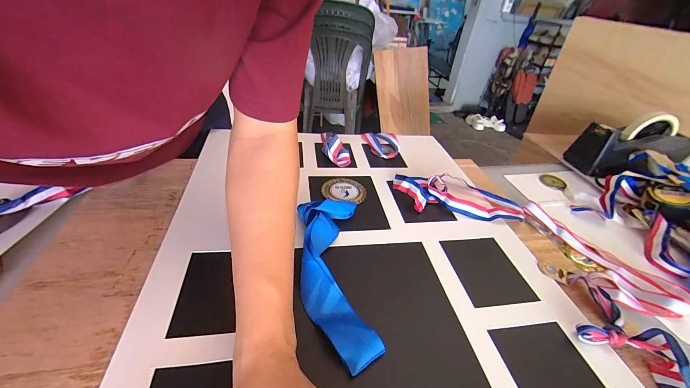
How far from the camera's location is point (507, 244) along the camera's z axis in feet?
1.411

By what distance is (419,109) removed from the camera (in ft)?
6.677

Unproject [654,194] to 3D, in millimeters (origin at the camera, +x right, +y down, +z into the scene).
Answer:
(542, 0, 515)

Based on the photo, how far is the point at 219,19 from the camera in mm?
216

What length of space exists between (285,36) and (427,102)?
199.3cm

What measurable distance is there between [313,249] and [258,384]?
5.86 inches

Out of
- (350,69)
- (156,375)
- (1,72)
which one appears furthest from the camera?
(350,69)

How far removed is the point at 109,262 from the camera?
34.3cm

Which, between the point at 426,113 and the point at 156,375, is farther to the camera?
the point at 426,113

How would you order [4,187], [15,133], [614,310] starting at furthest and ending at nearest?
1. [4,187]
2. [614,310]
3. [15,133]

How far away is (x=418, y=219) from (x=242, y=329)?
310mm

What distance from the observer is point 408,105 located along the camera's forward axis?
1.973 m

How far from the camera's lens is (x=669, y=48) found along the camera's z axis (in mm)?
621

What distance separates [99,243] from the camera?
14.24 inches

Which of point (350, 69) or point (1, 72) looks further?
point (350, 69)

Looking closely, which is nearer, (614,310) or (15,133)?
(15,133)

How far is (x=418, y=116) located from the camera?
206.4 cm

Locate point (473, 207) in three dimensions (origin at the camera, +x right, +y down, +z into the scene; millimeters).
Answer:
(210, 23, 481)

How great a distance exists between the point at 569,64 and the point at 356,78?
1167 mm

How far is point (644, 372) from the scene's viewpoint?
0.988 ft

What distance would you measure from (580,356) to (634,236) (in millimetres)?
308

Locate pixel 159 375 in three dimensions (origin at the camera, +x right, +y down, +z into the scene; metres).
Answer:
(-0.164, 0.160, 0.260)

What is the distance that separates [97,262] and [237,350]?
0.763 feet
